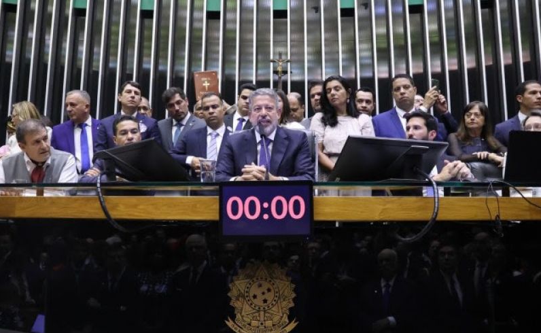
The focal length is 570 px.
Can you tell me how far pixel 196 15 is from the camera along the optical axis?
27.0ft

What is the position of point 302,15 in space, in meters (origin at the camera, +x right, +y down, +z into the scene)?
(0.46, -2.15, 8.14)

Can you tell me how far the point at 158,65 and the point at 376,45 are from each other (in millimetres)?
3064

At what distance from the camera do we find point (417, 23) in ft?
26.0

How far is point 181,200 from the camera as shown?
175 centimetres

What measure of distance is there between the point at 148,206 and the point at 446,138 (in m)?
2.67

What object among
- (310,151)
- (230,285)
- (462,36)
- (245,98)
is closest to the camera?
(230,285)

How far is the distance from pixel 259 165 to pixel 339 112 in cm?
121

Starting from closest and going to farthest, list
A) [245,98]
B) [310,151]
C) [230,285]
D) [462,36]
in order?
[230,285] → [310,151] → [245,98] → [462,36]

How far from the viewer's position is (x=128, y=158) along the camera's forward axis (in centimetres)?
202

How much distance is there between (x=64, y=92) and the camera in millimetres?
7840

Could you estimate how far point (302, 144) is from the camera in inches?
105

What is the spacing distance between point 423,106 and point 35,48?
232 inches

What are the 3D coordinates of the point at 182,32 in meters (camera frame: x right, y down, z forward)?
(-1.26, -1.92, 8.17)

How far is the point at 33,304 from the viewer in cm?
195

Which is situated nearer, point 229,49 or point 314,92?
point 314,92

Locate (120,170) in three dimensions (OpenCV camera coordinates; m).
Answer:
(-0.54, 0.01, 2.07)

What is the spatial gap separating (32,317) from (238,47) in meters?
6.55

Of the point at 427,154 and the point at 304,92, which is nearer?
the point at 427,154

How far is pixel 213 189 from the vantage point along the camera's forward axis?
5.70ft

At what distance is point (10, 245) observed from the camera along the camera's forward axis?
2008mm

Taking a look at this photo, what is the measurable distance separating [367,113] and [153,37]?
462cm

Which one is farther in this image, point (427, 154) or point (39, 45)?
point (39, 45)
